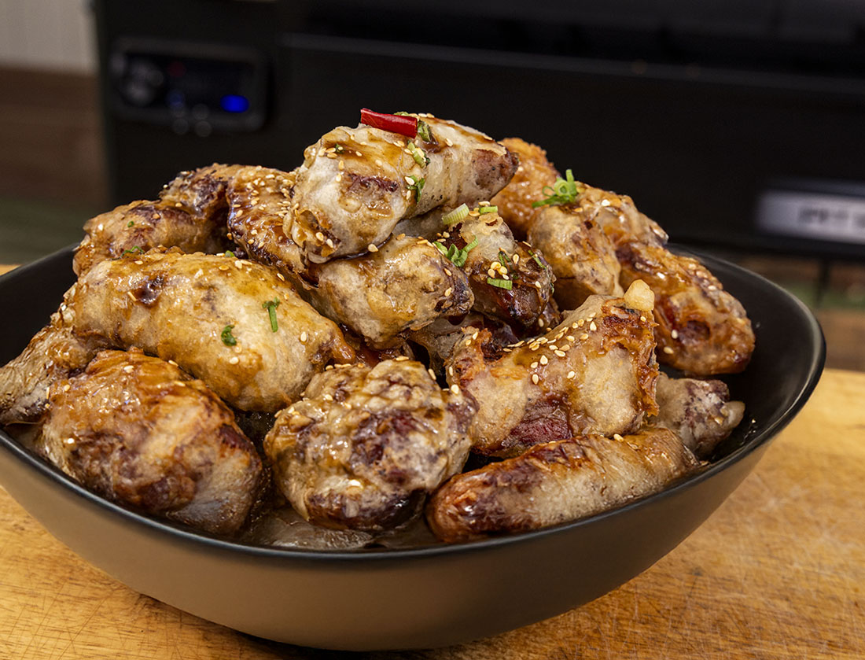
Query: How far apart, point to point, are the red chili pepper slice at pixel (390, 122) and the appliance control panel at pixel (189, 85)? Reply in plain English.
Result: I'd say 580 millimeters.
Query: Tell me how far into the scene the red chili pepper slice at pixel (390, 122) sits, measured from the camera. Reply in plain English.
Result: About 422 millimeters.
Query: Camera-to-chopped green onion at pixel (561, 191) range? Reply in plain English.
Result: 478 millimeters or so.
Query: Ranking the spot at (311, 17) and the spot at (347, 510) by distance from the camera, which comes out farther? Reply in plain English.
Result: The spot at (311, 17) sits farther back.
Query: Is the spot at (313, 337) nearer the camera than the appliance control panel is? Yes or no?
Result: Yes
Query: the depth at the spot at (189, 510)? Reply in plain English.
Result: Approximately 384 millimeters.
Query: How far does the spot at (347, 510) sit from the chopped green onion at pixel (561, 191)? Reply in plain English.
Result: Roughly 159 millimeters.
